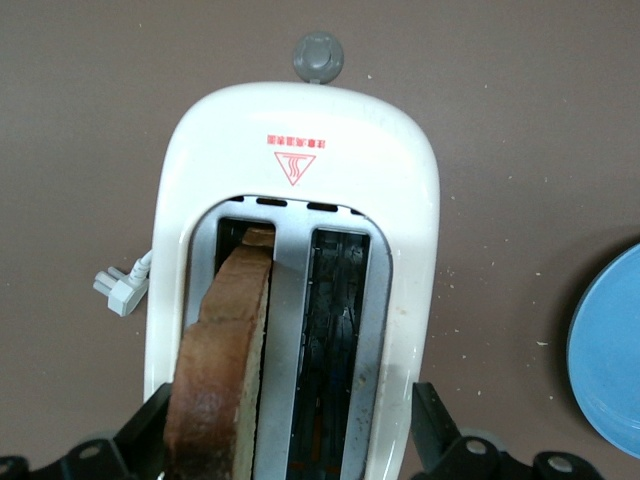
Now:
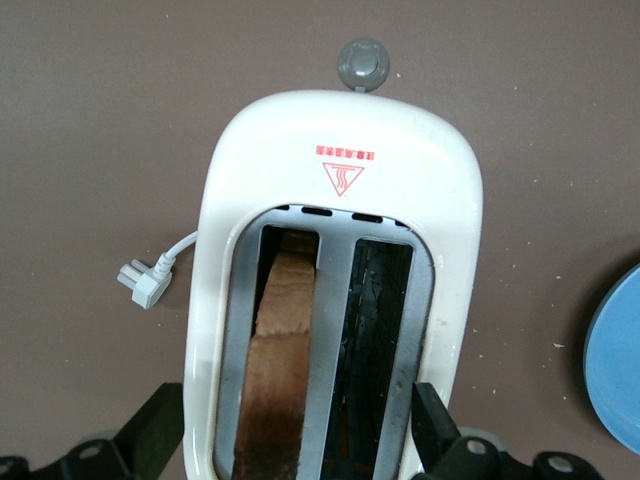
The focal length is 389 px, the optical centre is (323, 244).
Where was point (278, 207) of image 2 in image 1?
[232, 198]
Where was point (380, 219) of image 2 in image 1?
[335, 208]
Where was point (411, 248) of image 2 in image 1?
[368, 237]
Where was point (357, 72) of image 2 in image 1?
[311, 65]
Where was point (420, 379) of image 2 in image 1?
[382, 372]
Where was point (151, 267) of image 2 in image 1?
[127, 274]
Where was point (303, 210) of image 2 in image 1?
[258, 201]
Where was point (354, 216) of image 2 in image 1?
[309, 206]
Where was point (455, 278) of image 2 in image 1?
[413, 266]
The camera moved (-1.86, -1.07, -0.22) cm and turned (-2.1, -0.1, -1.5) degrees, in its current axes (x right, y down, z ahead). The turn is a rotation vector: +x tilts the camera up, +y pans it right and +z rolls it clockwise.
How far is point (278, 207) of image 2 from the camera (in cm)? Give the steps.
In image 1: (232, 198)
Lens distortion: small
With the camera's turn undone = (232, 198) rotated by (2.1, 0.1, 1.5) degrees = (234, 181)
Shift in x = 234 − 278 = -44 px
Pixels from centre = 234 − 323 = -89 px
Depth = (focal length × move right − pixels from centre × move ahead) / shift = (389 × (-1.86) − (-89) × (-0.22)) / (-44) = (-723.54 − 19.58) / (-44) = -743.12 / (-44) = 16.9 cm
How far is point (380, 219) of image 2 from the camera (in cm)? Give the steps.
In image 1: (335, 208)
Lens distortion: small
With the camera's turn undone = (335, 208) rotated by (2.1, 0.1, 1.5) degrees = (337, 194)
Shift in x = 337 − 380 = -43 px
Pixels from centre = 337 − 323 = 14 px
Depth = (focal length × move right − pixels from centre × move ahead) / shift = (389 × (-1.86) − 14 × (-0.22)) / (-43) = (-723.54 − (-3.08)) / (-43) = -720.46 / (-43) = 16.8 cm
